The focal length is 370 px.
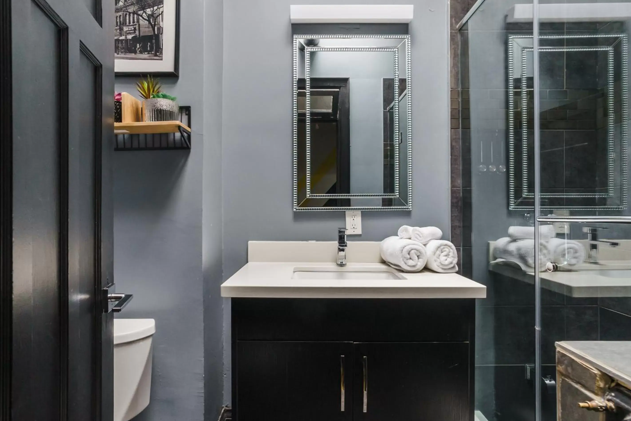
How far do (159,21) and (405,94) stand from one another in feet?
3.53

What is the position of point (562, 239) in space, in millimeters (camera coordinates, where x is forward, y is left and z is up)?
(1128, -750, -87)

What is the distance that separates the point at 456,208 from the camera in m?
1.69

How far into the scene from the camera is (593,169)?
1.03 meters

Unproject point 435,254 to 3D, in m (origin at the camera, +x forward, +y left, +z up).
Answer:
(1.43, -0.47, -0.17)

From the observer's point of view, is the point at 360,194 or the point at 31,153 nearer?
the point at 31,153

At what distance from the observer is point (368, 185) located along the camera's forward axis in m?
1.68

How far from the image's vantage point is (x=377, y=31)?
1.68 metres

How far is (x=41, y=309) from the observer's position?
592 mm

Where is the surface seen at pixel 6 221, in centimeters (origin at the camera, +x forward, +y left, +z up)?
(49, 42, -2)

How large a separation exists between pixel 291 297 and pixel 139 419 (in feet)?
2.63

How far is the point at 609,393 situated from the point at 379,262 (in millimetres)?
943

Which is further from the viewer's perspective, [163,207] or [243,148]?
[243,148]

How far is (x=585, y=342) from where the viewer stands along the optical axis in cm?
98

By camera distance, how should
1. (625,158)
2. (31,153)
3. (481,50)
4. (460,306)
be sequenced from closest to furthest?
(31,153), (625,158), (460,306), (481,50)

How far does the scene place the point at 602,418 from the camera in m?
0.80

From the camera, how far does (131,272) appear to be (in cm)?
140

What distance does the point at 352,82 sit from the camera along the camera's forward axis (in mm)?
1662

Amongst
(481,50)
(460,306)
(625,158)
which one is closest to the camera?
(625,158)

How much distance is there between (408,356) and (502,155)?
2.65ft

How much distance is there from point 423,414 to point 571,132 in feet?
3.26

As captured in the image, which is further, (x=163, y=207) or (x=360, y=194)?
(x=360, y=194)

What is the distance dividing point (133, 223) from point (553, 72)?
154cm
